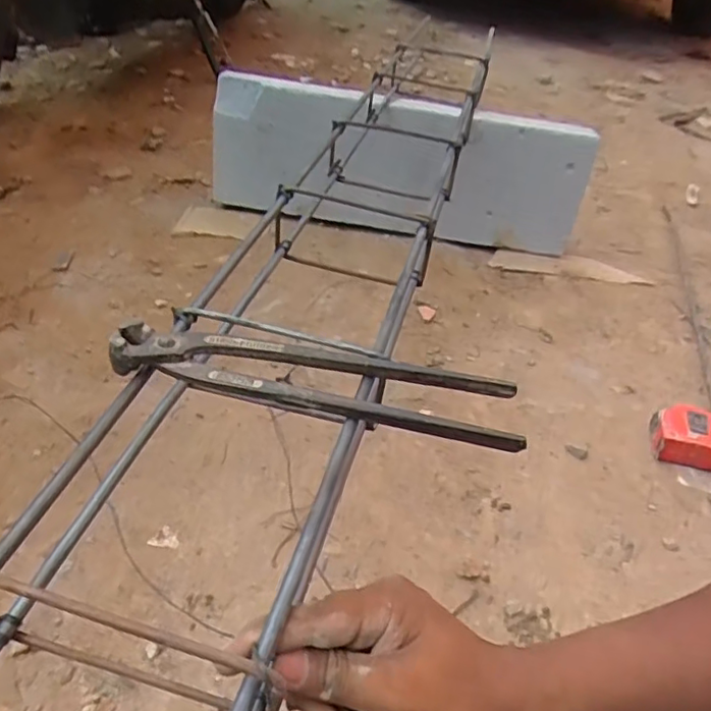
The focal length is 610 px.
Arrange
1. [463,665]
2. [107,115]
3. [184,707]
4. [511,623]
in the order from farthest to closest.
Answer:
[107,115] > [511,623] > [184,707] > [463,665]

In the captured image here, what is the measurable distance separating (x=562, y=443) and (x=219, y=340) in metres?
0.478

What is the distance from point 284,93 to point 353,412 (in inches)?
30.14

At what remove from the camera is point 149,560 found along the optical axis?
21.57 inches

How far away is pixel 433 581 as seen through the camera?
550 mm

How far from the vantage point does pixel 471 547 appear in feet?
1.933

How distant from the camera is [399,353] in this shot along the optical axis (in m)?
0.797

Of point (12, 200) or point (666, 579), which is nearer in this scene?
point (666, 579)

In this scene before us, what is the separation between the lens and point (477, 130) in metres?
0.913

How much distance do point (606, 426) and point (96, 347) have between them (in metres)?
0.633

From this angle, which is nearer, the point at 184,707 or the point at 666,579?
the point at 184,707

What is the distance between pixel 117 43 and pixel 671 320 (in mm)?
1903

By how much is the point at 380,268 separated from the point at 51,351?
48.4 centimetres

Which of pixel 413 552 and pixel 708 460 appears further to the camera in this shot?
pixel 708 460

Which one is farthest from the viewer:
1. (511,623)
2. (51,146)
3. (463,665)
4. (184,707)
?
(51,146)

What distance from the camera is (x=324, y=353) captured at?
1.223ft

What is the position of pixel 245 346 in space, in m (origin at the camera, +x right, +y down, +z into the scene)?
(-0.066, -0.005, 0.366)

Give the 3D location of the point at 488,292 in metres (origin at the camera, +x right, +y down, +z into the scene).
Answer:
(0.212, -0.100, 0.967)

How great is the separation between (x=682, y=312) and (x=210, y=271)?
0.747 m

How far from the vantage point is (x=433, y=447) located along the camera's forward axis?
0.688 m

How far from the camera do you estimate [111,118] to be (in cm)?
140.4

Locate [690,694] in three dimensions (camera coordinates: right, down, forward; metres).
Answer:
(0.154, 0.156, 0.279)

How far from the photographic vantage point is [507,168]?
3.151ft
